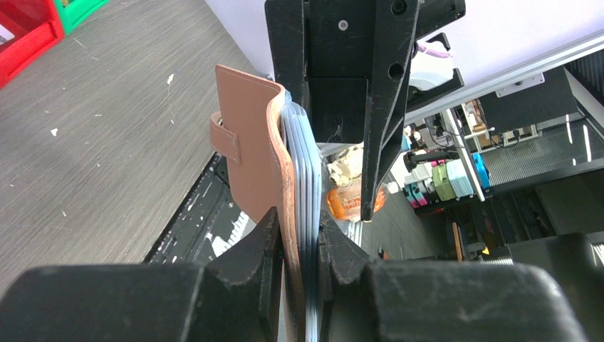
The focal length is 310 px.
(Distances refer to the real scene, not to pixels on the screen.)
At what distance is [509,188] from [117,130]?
5328 millimetres

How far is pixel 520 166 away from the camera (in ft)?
15.057

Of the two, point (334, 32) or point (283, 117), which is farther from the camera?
point (334, 32)

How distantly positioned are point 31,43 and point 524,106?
1.073 meters

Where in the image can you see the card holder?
(246, 142)

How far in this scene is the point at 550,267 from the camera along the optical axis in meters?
3.452

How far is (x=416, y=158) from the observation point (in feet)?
4.969

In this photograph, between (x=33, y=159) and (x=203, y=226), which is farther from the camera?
(x=203, y=226)

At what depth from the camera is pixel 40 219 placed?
1.138 ft

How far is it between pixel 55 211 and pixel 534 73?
0.971m

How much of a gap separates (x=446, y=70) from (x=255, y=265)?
0.474m

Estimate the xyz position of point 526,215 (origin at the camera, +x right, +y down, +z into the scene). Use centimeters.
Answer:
(334.6, 63.4, 454.3)

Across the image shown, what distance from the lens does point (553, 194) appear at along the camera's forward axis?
172.88 inches

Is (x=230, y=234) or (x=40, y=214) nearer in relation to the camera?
(x=40, y=214)

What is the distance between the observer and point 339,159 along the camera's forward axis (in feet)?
3.275

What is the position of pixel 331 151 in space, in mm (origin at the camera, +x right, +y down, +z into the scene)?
(96, -69, 990)

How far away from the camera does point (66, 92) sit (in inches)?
16.24

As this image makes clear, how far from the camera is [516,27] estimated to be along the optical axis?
68.2 cm
